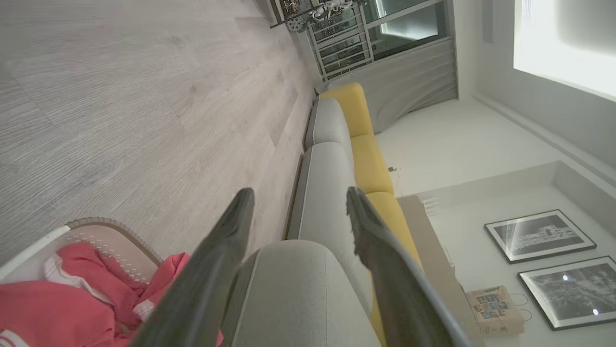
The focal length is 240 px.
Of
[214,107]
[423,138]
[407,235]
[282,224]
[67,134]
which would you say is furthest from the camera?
[423,138]

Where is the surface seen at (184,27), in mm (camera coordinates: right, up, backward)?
(-458, 516, -868)

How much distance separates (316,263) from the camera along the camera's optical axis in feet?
2.171

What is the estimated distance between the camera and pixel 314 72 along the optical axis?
3545 millimetres

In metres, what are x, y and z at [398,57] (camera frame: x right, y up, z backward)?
(1.307, 1.531, -3.307)

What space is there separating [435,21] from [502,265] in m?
3.265

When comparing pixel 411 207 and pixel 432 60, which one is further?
pixel 432 60

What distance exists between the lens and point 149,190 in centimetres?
57.1

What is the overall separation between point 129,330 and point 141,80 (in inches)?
23.23

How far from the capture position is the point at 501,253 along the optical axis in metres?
1.827

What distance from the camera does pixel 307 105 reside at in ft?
8.808

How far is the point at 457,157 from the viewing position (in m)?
2.520

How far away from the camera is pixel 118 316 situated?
0.360 m

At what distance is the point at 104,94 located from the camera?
0.519 meters

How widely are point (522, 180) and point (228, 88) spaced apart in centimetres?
269.9

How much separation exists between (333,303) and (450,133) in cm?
303.2

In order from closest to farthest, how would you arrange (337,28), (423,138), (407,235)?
(407,235) → (423,138) → (337,28)

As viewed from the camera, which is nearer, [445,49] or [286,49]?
[286,49]

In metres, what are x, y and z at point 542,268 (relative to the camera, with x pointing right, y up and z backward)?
(1.760, -0.774, -1.645)

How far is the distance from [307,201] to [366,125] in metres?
1.936

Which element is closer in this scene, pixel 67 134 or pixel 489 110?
pixel 67 134

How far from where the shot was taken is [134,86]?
1.975 feet

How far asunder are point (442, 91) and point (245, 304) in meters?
3.874
